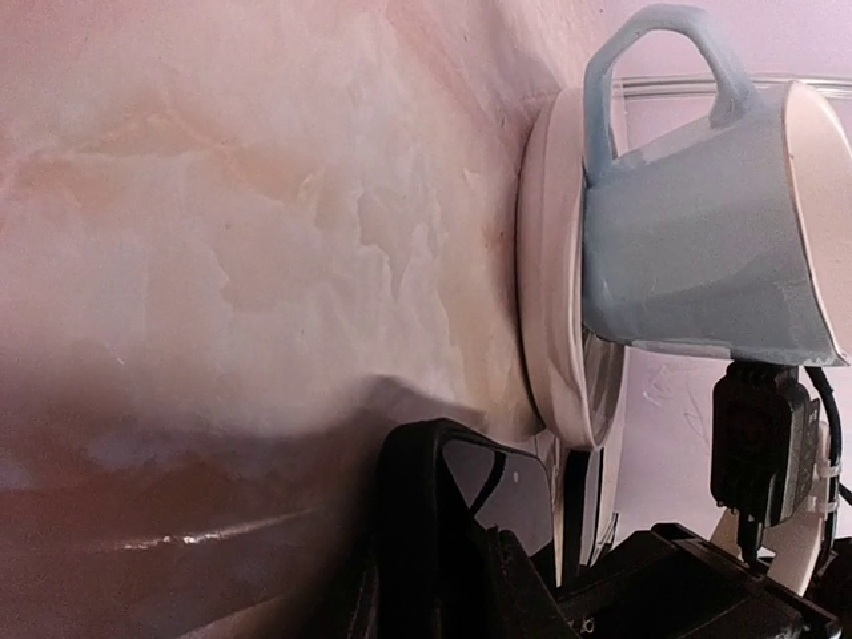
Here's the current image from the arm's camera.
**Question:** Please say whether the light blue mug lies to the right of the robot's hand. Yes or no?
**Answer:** Yes

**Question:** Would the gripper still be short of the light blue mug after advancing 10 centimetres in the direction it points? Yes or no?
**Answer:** No

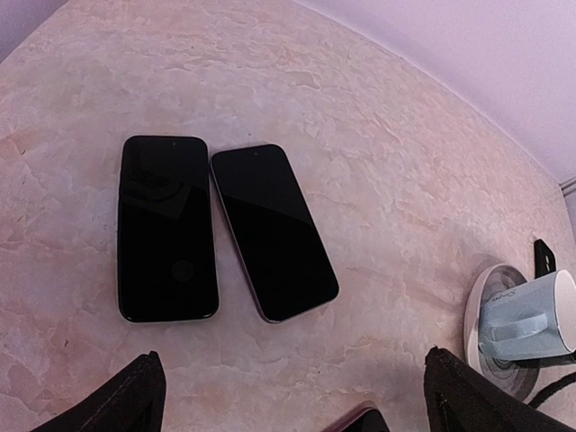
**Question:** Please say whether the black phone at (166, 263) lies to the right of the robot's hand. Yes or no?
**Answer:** No

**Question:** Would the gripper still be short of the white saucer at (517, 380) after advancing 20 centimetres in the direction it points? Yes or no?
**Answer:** No

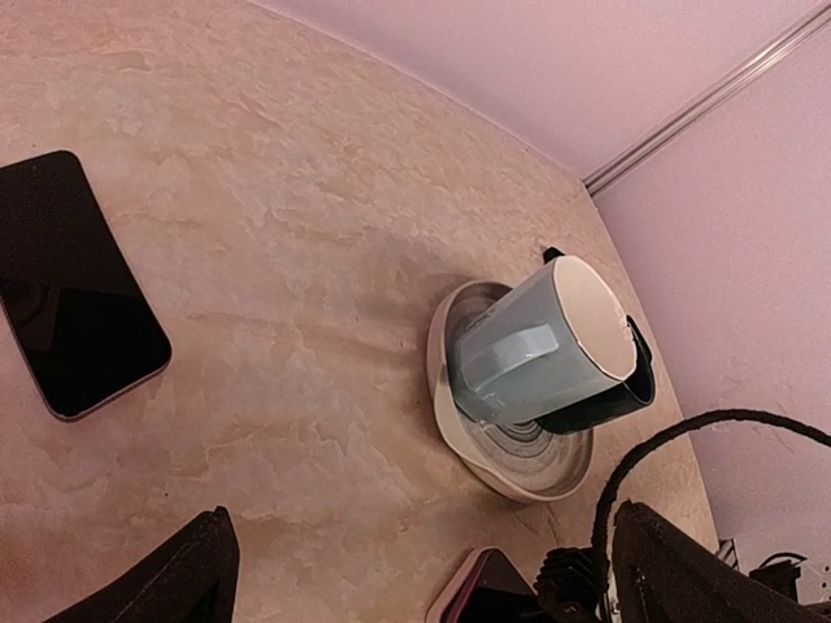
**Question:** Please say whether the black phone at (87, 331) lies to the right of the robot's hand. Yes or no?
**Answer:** No

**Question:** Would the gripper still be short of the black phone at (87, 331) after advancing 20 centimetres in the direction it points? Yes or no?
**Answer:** No

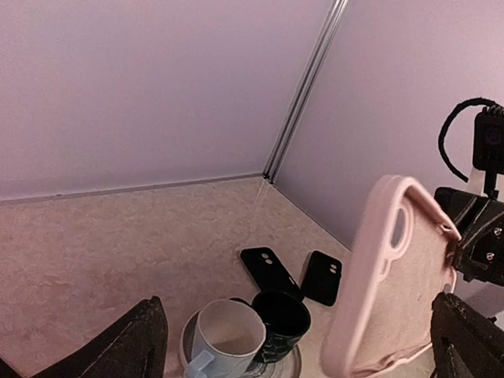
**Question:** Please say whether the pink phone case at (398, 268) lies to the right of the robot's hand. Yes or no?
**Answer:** Yes

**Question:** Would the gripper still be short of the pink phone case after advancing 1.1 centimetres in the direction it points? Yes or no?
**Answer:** Yes

